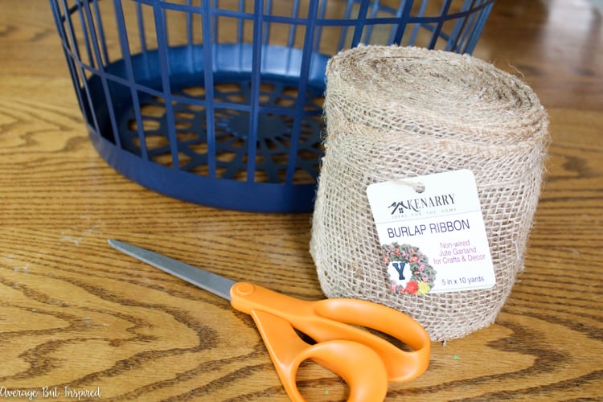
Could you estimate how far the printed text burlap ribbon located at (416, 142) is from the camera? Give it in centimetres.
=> 43.6 centimeters
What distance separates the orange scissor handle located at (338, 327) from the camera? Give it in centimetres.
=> 46.4 centimeters
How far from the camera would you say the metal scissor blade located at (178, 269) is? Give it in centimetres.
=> 51.5 centimeters
